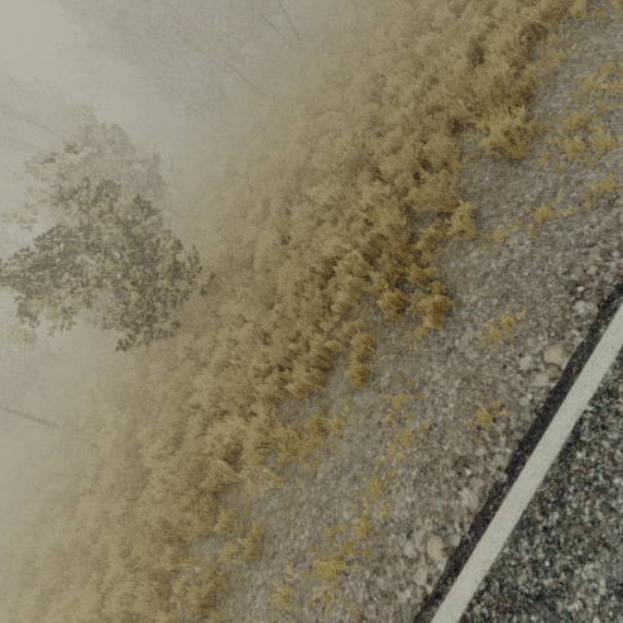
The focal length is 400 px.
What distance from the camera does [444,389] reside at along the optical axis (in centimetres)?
435

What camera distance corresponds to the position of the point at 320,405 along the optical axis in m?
5.72

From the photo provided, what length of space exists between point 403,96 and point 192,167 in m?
19.1

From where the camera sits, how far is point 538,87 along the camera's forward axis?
5.42 meters

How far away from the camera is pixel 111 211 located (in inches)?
377

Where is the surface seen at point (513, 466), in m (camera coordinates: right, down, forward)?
(1.68, 1.27, 3.42)

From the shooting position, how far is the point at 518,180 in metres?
4.91

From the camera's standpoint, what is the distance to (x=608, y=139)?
4080mm

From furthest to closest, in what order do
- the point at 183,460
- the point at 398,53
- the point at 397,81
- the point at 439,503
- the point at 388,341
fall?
the point at 398,53
the point at 397,81
the point at 183,460
the point at 388,341
the point at 439,503

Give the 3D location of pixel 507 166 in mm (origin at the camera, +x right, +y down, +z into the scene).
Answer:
(2630, -1962, 5169)

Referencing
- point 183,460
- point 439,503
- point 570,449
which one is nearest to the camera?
point 570,449

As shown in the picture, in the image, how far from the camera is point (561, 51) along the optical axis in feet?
17.3

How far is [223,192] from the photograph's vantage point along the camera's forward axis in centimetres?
1506

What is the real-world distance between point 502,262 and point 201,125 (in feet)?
112

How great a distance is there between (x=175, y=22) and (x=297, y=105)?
12.0 m

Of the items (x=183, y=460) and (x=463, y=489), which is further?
(x=183, y=460)

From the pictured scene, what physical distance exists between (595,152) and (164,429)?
8.46 metres

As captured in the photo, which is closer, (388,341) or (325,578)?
(325,578)

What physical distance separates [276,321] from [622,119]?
19.7 ft

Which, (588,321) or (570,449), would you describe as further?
(588,321)

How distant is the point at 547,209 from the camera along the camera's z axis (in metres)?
4.25

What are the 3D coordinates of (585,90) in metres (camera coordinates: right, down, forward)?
(3.44, -2.78, 4.70)

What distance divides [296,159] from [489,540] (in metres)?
9.22
